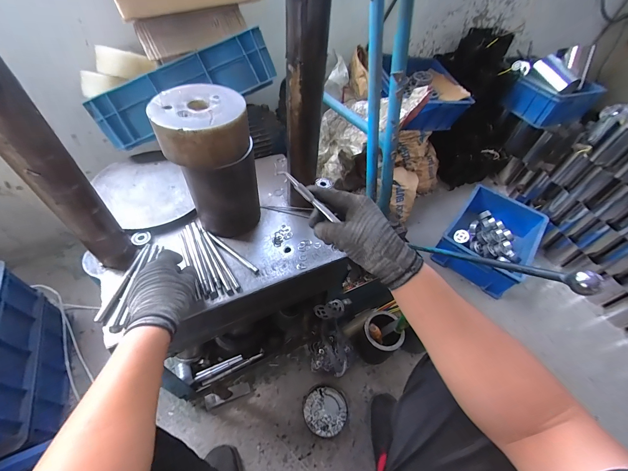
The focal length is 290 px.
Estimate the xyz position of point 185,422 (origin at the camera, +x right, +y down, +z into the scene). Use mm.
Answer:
(-342, 501, 763)

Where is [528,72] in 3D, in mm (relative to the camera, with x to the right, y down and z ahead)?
(962, -733, 1283)

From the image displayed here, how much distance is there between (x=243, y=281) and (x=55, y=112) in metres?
0.812

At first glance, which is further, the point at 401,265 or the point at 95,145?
the point at 95,145

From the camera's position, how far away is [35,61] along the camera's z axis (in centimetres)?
74.6

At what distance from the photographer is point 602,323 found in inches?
40.94

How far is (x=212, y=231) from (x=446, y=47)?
4.546ft

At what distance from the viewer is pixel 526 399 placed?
0.310 meters

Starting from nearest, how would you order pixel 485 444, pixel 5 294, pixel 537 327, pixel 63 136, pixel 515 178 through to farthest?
pixel 485 444, pixel 5 294, pixel 63 136, pixel 537 327, pixel 515 178

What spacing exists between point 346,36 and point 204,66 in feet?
1.864

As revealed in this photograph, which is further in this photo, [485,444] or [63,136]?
[63,136]

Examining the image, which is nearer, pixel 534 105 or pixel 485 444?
pixel 485 444

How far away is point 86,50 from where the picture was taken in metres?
0.761

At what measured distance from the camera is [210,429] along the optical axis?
74.8 centimetres

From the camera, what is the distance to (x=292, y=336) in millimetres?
849

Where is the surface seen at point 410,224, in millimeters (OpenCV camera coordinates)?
(432, -47, 1276)

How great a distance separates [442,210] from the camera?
53.98 inches

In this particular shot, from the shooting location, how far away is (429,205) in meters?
1.381

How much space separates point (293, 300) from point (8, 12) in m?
0.977

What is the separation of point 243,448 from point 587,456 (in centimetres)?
72.0

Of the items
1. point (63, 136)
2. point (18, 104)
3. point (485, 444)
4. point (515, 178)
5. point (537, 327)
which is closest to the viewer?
point (18, 104)

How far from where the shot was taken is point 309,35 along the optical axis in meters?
0.407

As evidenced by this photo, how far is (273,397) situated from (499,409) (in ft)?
2.089
